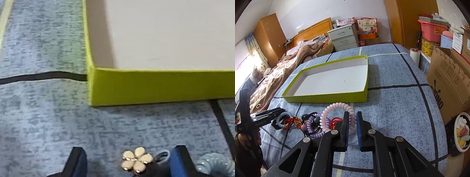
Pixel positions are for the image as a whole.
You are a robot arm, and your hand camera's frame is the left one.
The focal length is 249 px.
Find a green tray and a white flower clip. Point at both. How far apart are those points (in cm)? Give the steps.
Green tray: pixel (211, 86), depth: about 15.3 cm
White flower clip: pixel (137, 159), depth: about 12.8 cm
Difference across the image: about 6.2 cm
Depth difference = 15.3 - 12.8 = 2.5 cm
Distance = sqrt(difference across the image^2 + depth difference^2) = sqrt(6.2^2 + 2.5^2) = 6.7 cm
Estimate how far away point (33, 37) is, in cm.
18.3
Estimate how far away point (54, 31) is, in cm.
19.1
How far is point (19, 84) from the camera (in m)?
0.15
